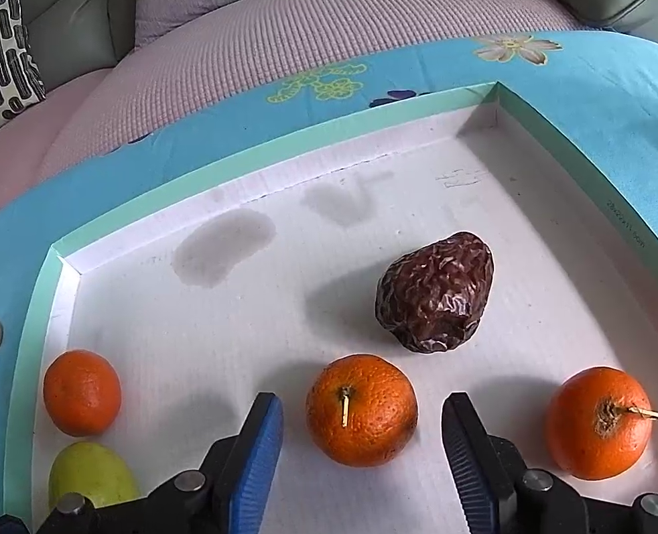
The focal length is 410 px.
The camera is separated from point x=69, y=520 by 2.3 inches.
Between point x=204, y=60 and point x=271, y=455, the one that comes first in depth is point x=271, y=455.
Point x=339, y=14 sits 16.0 inches from the camera.
Seen from the camera, point x=414, y=409 lies at a depth of 4.6 inches.
Point x=531, y=211 has a depth from the camera of 7.0 inches.
Point x=275, y=265 has a depth from the camera of 7.7 inches.
As the crow flies, point x=414, y=409 to point x=271, y=455 is 1.8 inches.
